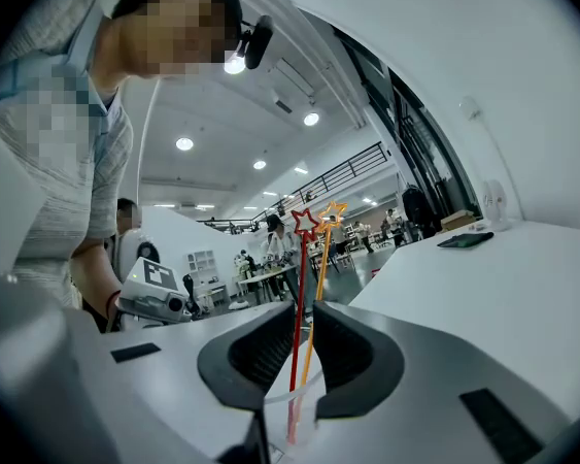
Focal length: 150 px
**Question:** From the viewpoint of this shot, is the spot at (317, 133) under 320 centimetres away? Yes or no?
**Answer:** no

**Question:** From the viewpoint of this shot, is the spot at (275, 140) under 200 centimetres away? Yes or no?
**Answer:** no

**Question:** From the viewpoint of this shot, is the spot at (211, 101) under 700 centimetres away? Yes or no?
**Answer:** yes

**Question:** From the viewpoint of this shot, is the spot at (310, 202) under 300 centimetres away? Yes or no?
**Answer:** no

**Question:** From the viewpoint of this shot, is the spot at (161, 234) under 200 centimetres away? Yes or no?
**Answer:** no

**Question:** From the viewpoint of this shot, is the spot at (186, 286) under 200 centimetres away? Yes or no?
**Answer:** no

